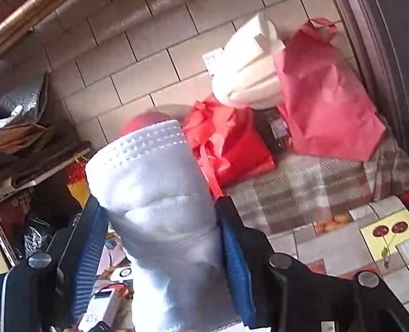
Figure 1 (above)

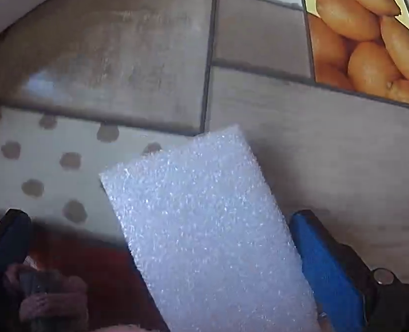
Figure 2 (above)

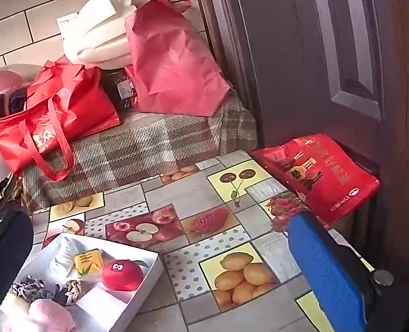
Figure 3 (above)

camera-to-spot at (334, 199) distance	747mm
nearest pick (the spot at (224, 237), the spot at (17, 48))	The spot at (224, 237)
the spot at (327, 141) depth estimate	881mm
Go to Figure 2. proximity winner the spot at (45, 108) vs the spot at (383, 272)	The spot at (383, 272)
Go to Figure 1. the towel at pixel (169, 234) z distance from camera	105mm
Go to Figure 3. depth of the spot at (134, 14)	733mm
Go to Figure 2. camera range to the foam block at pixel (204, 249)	100mm
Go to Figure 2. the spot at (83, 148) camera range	118mm
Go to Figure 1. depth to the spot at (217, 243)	111mm
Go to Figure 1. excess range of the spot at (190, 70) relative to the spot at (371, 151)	429mm
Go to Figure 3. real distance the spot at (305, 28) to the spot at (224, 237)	634mm
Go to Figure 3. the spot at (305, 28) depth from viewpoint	801mm
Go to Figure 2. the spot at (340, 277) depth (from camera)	81mm
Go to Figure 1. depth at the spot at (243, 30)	915mm
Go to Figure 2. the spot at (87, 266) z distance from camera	108mm
